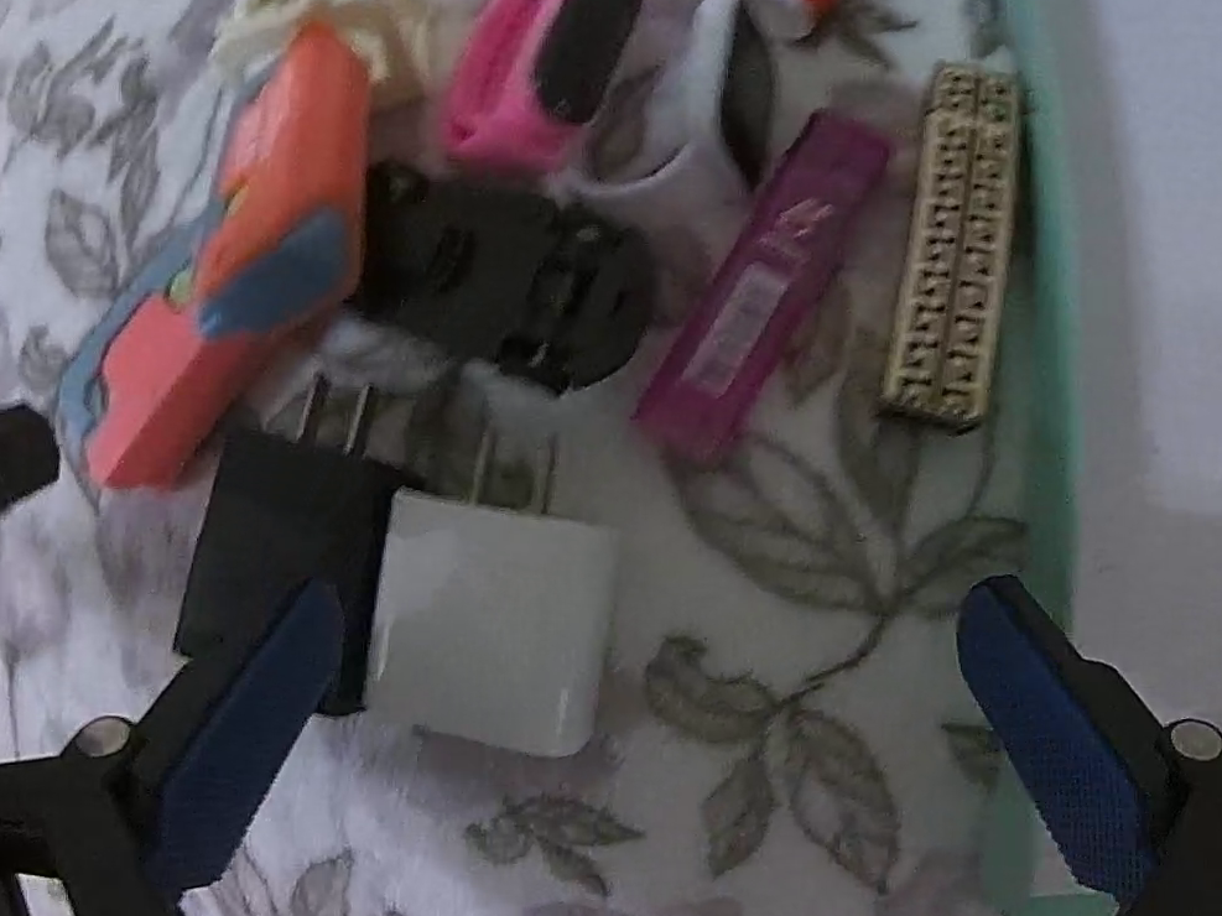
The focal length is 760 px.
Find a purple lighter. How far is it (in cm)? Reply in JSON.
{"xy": [715, 369], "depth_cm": 14.4}
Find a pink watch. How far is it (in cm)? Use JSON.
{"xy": [542, 51], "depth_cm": 13.2}
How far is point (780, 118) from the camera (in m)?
0.17
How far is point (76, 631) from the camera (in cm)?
15.7
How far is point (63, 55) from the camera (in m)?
0.21
